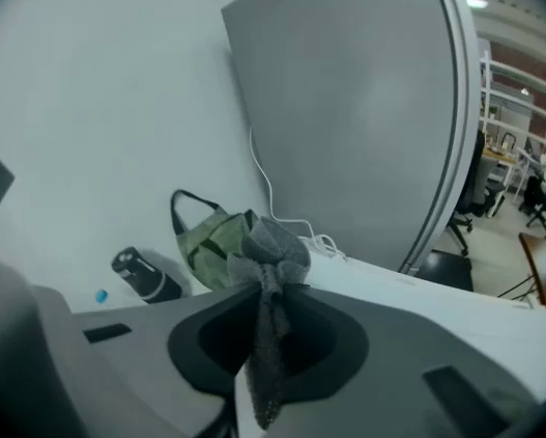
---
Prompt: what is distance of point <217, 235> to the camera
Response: about 0.368 m

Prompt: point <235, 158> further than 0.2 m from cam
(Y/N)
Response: Y

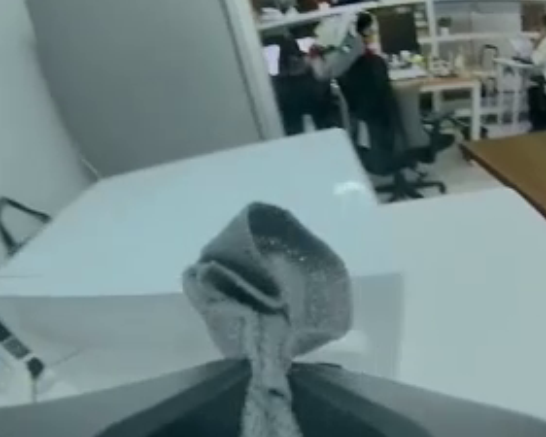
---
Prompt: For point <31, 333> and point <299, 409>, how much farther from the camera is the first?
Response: about 0.201 m

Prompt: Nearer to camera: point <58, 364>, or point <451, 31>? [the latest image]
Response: point <58, 364>

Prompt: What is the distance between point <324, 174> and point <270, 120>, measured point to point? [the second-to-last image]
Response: about 0.216 m

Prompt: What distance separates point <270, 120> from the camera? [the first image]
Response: about 0.388 m

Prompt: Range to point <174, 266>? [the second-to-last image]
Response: about 0.419 m

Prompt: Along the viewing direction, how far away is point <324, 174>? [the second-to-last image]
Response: about 0.420 m

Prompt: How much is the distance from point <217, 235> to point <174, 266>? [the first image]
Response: about 0.198 m

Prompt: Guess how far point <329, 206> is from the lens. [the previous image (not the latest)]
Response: about 0.473 m

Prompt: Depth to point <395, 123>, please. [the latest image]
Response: about 1.479 m

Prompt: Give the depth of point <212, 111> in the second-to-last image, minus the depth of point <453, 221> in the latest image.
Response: -0.164 m

